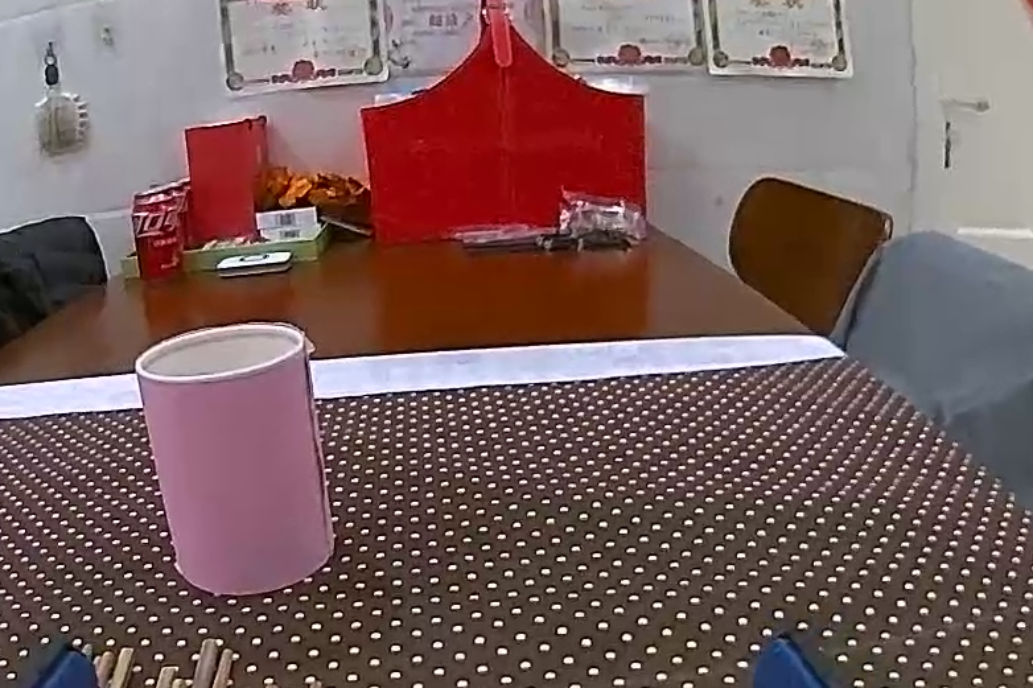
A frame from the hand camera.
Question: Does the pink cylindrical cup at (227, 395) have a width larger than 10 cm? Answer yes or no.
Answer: No

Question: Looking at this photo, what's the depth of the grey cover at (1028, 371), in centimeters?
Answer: About 48.1 cm

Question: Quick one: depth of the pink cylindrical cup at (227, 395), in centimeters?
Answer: About 33.7 cm

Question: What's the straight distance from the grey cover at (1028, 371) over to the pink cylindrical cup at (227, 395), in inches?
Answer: About 21.5 in

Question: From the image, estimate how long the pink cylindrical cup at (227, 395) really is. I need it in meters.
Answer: About 0.134 m

